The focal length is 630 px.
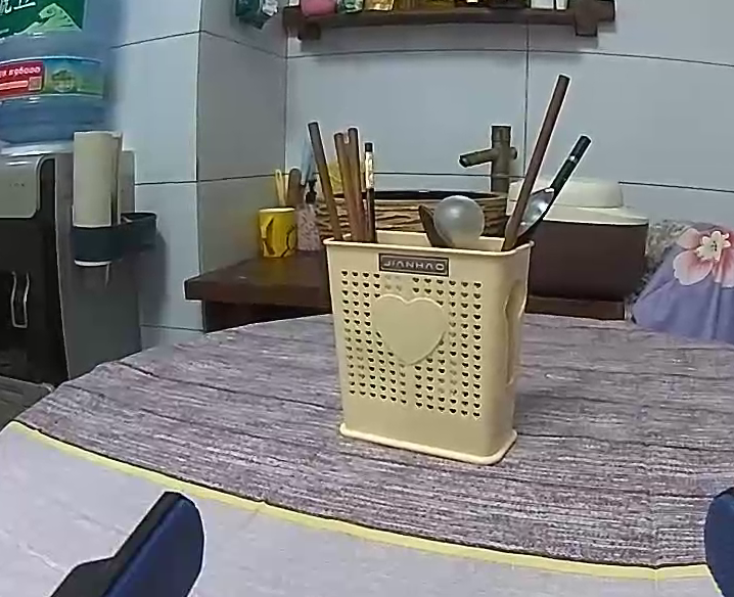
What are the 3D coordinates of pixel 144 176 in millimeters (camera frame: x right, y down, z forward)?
(-466, -252, 1237)

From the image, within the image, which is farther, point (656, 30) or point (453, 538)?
point (656, 30)

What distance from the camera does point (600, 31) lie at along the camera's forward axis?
1.279 meters

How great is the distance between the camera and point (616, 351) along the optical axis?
67.4 centimetres

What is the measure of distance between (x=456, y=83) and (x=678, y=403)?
42.29 inches

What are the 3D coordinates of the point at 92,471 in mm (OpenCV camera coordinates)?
(-212, 128, 434)

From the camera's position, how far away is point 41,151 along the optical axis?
40.17 inches

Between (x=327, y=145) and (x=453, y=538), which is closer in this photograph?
(x=453, y=538)

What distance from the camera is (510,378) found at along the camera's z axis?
454 millimetres

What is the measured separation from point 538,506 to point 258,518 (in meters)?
0.180

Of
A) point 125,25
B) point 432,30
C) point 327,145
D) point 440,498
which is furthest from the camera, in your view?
point 327,145

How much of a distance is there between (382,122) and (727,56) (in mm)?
838

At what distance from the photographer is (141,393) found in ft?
1.940

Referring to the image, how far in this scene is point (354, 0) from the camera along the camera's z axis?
4.356ft

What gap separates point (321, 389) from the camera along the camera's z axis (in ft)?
1.946

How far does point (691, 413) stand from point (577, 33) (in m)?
1.075

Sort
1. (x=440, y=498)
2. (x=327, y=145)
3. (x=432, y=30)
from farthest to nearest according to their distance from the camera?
1. (x=327, y=145)
2. (x=432, y=30)
3. (x=440, y=498)

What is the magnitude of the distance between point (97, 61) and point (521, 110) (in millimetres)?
935

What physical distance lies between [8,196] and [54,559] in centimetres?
88.1

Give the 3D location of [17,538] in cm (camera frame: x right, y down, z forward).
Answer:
(-23.1, 15.0, 34.1)

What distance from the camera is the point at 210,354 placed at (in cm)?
71.1

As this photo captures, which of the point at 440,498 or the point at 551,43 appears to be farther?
the point at 551,43

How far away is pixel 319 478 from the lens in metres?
0.427
